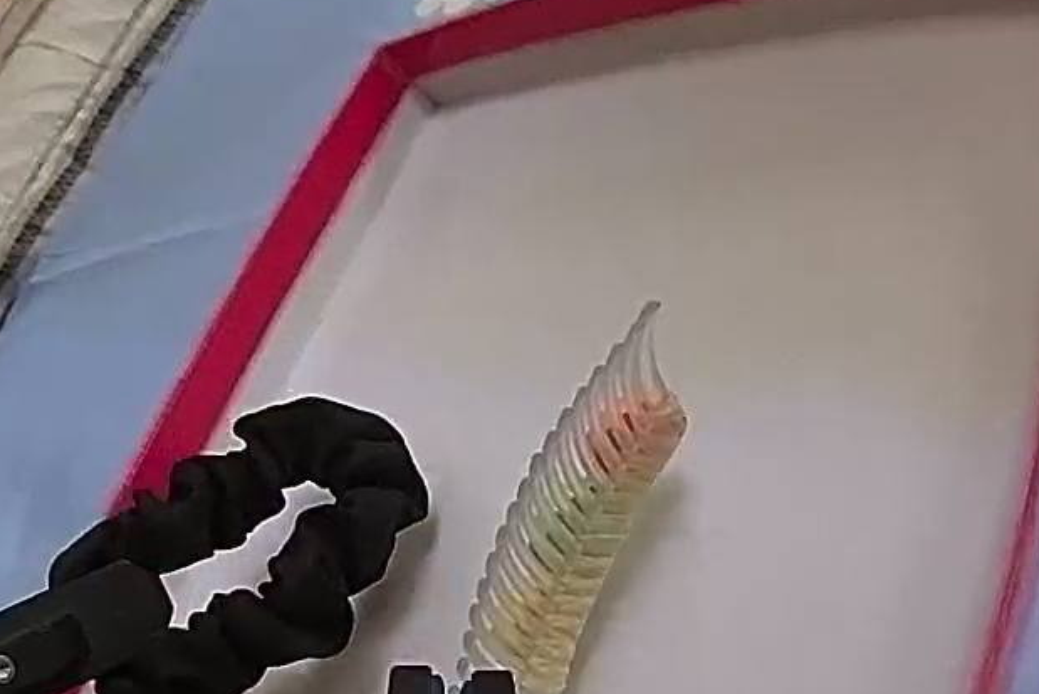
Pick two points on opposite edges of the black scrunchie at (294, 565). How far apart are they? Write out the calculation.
True size: about 4.9 cm
Opposite edges: (178, 461), (313, 660)
Size in the image = sqrt((313 - 178)^2 + (660 - 461)^2) = 240 px
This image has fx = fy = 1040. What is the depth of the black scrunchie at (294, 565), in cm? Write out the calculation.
Depth = focal length * true size / size in the image = 1040 * 4.9 / 240 = 21.2 cm
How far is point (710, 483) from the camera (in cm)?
17.8
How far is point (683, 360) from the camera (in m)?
0.20
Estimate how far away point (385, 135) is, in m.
0.31
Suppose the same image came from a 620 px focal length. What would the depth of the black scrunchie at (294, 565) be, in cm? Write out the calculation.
Depth = focal length * true size / size in the image = 620 * 4.9 / 240 = 12.7 cm
